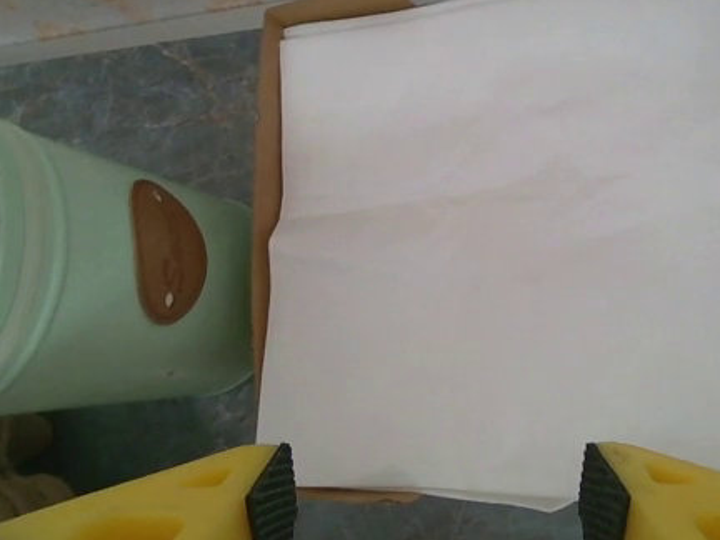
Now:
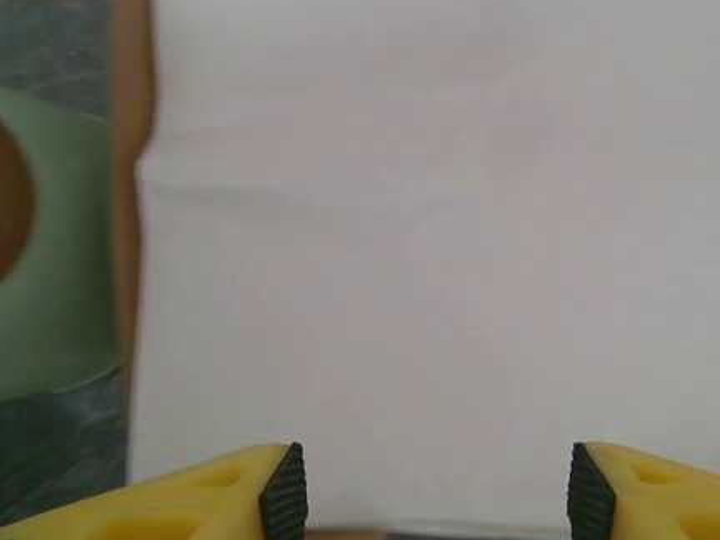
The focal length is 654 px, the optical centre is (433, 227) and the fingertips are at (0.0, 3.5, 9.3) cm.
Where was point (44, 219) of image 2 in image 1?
[209, 275]
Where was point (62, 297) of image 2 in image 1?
[217, 327]
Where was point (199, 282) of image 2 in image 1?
[306, 320]
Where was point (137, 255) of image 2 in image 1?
[267, 303]
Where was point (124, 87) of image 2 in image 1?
[263, 190]
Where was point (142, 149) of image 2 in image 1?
[273, 230]
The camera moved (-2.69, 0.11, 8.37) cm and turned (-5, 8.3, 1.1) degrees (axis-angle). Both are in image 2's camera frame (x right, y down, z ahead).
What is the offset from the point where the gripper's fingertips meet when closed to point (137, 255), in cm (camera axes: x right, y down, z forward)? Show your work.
Match in image 1: (267, 303)
Lens distortion: small
Corrected for the turn = (267, 303) rotated by (5, -8.3, -1.1) degrees = (164, 252)
Disparity in x = 164 - 137 = 27 px
Pixels from centre = 164 - 433 = -269 px
Depth = (focal length * move right - pixels from centre * move ahead) / disparity = (654 * (-2.69) - (-269) * 8.37) / 27 = (-1759.26 - (-2251.53)) / 27 = 492.27 / 27 = 18.2 cm
Right of the camera = (x - centre x) * depth / focal length = (137 - 433) * 18.2 / 654 = -8.2 cm
Down from the camera = (y - centre y) * depth / focal length = (255 - 227) * 18.2 / 654 = 0.8 cm
From the fingertips = (right, down, depth) - fingertips = (-8.2, 0.8, 18.2) - (0.0, 3.5, 9.3) = (-8.2, -2.7, 8.9) cm
If I closed now, would that point be between the fingertips? no
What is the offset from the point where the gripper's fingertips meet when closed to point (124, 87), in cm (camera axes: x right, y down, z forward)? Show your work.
Match in image 1: (263, 190)
Lens distortion: small
Corrected for the turn = (263, 190) rotated by (5, -8.3, -1.1) degrees = (154, 133)
Disparity in y = 133 - 87 = 46 px
Pixels from centre = 133 - 227 = -94 px
Depth = (focal length * move down - pixels from centre * move ahead) / disparity = (654 * 0.11 - (-94) * 8.37) / 46 = (71.94 - (-786.78)) / 46 = 858.72 / 46 = 18.7 cm
Right of the camera = (x - centre x) * depth / focal length = (124 - 433) * 18.7 / 654 = -8.8 cm
Down from the camera = (y - centre y) * depth / focal length = (87 - 227) * 18.7 / 654 = -4.0 cm
From the fingertips = (right, down, depth) - fingertips = (-8.8, -4.0, 18.7) - (0.0, 3.5, 9.3) = (-8.8, -7.5, 9.4) cm
If I closed now, would that point be between the fingertips? no
